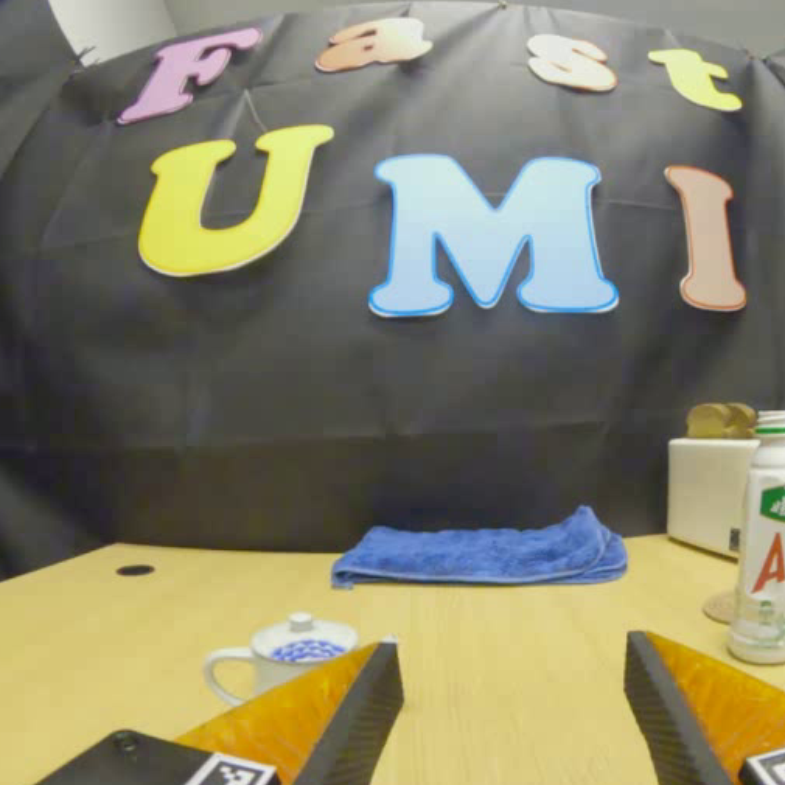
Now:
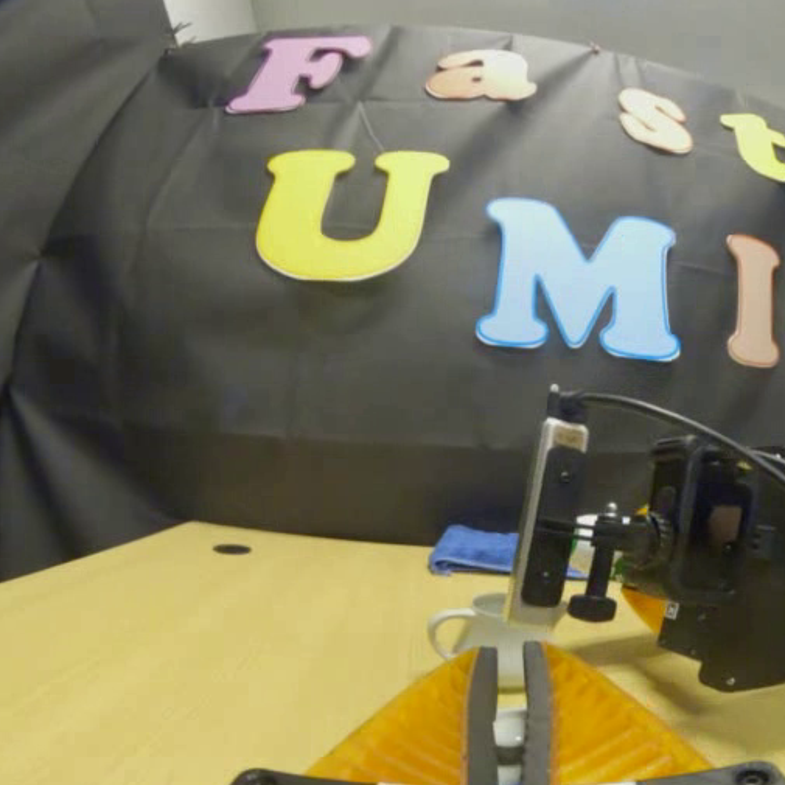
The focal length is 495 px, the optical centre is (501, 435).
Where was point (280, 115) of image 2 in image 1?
[169, 117]
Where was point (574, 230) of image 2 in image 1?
[477, 180]
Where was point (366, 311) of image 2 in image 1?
[254, 299]
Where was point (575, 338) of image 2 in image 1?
[487, 296]
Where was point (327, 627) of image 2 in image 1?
[172, 659]
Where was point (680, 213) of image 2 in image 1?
[605, 150]
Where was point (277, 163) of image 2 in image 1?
[160, 163]
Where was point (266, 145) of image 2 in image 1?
[154, 148]
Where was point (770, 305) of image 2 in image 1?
[727, 240]
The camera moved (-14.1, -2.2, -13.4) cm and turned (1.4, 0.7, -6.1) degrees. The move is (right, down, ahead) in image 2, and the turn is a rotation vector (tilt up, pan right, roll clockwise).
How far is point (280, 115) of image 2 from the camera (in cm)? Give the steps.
In image 1: (169, 117)
Lens distortion: too large to triangulate
Estimated depth ≈ 80.0 cm
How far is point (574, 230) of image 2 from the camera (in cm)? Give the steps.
In image 1: (477, 180)
Lens distortion: too large to triangulate
Estimated depth ≈ 89.4 cm
